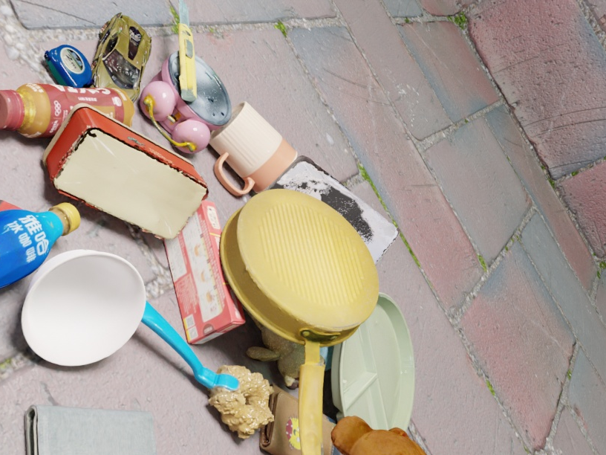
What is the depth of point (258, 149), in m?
0.93
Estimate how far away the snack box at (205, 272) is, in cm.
78.9
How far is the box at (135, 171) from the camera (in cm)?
74.4
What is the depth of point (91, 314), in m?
0.61
